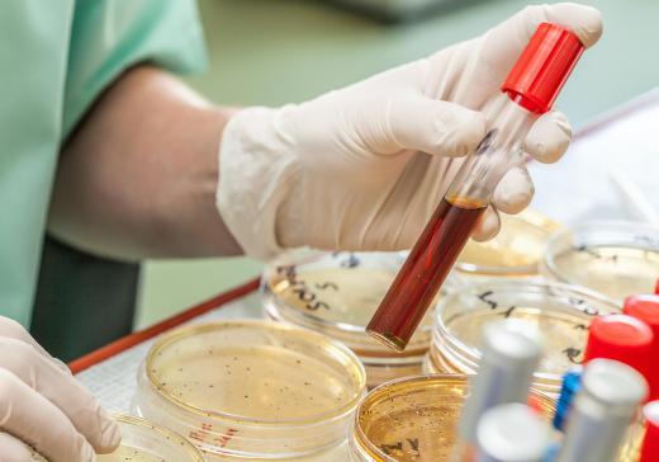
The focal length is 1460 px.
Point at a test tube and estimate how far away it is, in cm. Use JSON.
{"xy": [477, 180], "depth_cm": 60.7}
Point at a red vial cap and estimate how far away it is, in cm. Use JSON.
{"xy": [543, 67], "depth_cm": 55.4}
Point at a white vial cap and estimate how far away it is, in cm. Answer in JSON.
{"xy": [614, 385], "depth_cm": 43.1}
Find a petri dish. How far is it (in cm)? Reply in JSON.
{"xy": [524, 305], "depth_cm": 67.9}
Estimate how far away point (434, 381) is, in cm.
59.5
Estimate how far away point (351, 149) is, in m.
0.67
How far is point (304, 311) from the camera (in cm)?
67.6
